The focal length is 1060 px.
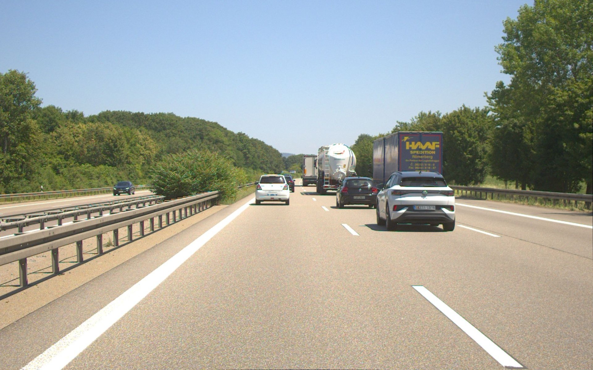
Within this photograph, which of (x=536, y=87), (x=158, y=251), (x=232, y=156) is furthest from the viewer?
(x=536, y=87)

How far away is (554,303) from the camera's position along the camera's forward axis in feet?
41.2

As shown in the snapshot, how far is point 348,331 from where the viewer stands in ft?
33.5

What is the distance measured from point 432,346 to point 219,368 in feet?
7.08

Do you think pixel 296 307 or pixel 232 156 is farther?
pixel 232 156

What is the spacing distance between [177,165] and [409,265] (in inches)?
1306

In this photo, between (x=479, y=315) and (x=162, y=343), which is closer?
(x=162, y=343)

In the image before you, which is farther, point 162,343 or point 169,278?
point 169,278

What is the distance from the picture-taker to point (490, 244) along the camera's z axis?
76.5 feet

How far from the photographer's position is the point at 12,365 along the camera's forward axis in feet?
27.3

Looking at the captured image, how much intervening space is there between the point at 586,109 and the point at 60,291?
5447 cm

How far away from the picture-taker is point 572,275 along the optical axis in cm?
1615

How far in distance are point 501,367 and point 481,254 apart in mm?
11933

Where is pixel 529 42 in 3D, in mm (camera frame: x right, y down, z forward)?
(15634, -9198, 70410)

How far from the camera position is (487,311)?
11918 millimetres

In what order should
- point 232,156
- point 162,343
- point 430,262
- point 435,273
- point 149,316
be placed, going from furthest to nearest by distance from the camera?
point 232,156
point 430,262
point 435,273
point 149,316
point 162,343

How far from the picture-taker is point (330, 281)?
15.0 m

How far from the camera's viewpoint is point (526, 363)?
854 cm

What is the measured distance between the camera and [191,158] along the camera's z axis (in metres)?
51.3

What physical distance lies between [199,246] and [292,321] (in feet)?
35.1

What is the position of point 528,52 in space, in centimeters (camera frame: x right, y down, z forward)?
(1533, -840, 6924)

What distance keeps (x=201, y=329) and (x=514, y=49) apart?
6098 centimetres

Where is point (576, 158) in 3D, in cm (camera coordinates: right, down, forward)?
(1747, -139, 6557)
